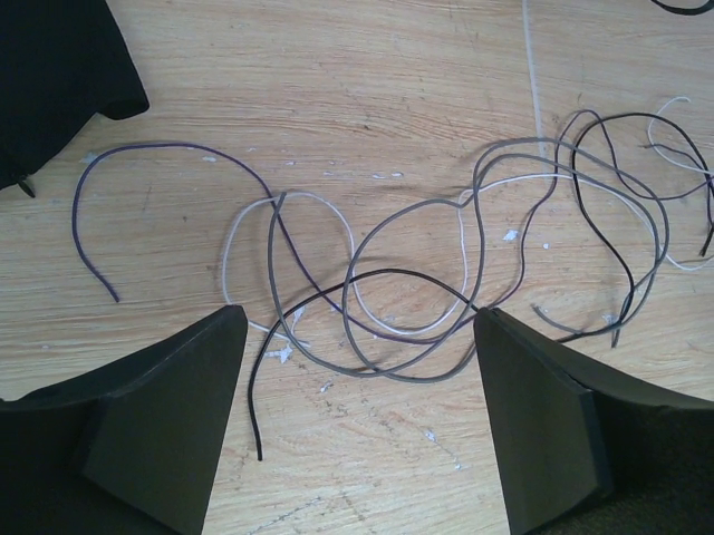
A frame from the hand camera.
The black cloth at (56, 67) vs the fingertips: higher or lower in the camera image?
higher
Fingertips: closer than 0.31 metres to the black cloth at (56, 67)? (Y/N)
Y
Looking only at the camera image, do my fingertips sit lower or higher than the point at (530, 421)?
higher
